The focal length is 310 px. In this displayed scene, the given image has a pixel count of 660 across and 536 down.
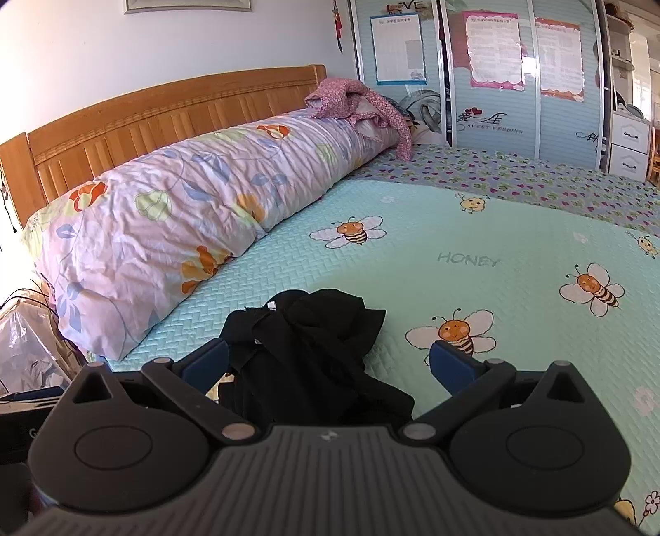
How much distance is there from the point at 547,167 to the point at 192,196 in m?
1.405

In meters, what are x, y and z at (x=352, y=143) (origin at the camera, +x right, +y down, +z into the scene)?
(0.068, -0.450, 1.052)

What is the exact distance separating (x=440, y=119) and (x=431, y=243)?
6.519 feet

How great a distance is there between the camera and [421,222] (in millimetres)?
747

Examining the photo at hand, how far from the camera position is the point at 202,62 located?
3.524ft

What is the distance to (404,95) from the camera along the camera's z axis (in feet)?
7.152

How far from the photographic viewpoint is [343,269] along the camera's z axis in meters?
0.610

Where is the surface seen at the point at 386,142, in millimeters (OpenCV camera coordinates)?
(240, -565, 1296)

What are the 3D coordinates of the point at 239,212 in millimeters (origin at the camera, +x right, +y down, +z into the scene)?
(-219, -126, 681)

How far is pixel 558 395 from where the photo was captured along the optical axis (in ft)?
0.221

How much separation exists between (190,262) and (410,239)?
480mm

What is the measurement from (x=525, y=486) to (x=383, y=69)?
8.898ft

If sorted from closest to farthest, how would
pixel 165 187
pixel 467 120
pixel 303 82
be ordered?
1. pixel 165 187
2. pixel 303 82
3. pixel 467 120

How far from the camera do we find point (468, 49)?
1690 millimetres

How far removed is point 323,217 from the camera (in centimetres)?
83.5

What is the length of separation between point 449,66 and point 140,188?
7.553ft

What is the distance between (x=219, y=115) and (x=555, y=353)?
4.479 ft

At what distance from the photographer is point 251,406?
0.285 m

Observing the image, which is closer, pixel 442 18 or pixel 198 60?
pixel 198 60

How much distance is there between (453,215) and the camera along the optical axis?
2.501 feet

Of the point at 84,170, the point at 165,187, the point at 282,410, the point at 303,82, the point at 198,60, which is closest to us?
the point at 282,410

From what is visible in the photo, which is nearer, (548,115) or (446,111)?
(548,115)

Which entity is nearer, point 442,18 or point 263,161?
point 263,161
